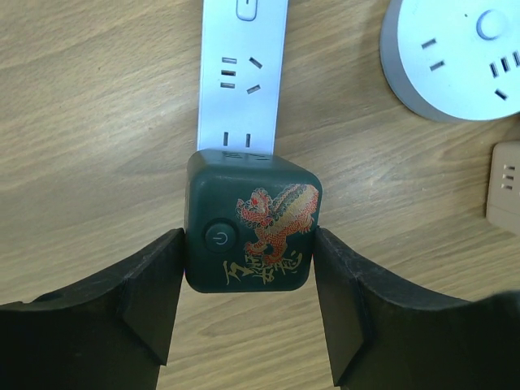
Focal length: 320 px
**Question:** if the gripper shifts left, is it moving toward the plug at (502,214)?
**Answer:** no

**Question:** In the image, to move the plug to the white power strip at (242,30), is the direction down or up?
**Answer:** up

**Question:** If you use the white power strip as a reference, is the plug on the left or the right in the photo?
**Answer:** right

